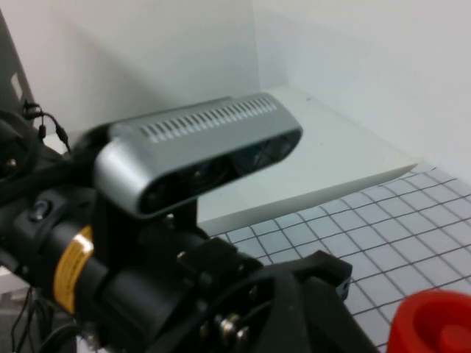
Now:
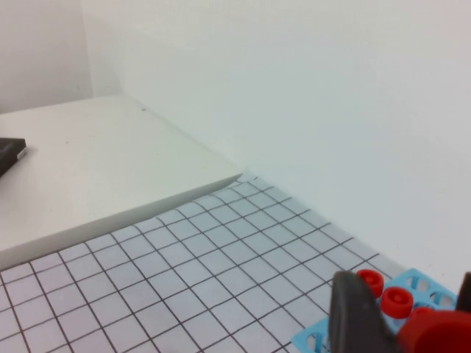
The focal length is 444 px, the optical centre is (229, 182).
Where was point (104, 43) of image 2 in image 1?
[273, 36]
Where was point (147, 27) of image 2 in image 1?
[317, 14]
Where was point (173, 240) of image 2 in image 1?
[336, 230]
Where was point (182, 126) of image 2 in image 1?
[349, 114]
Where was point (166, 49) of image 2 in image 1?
[336, 34]
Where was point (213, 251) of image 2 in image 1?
[380, 246]
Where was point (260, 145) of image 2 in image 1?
[442, 130]
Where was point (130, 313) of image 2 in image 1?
hidden
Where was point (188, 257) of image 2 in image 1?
[353, 248]
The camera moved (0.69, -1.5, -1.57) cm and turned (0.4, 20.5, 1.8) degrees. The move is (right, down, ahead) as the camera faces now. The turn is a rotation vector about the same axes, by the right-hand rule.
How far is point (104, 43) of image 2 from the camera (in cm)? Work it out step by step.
Match in image 1: (273, 36)
Lens distortion: small
With the camera's turn undone = (273, 36) rotated by (-0.4, -20.5, -1.8) degrees = (107, 36)
Parallax in y = 36 - 43 = -7 px, too small to triangulate
Estimated depth ≈ 115.9 cm
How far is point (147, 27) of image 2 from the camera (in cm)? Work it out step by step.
Match in image 1: (317, 14)
Lens distortion: small
With the camera's turn undone = (317, 14) rotated by (-0.4, -20.5, -1.8) degrees = (151, 18)
Parallax in y = 18 - 27 = -9 px, too small to triangulate
Estimated depth ≈ 95.2 cm
